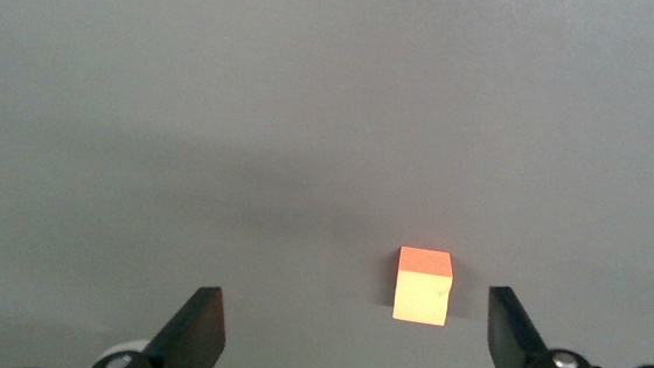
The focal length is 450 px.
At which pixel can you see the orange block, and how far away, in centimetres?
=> (422,287), 50.2 cm
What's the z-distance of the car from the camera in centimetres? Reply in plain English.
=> I can't see the car here.
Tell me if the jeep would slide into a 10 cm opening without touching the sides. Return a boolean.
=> I can't tell, because I don't see any jeep.
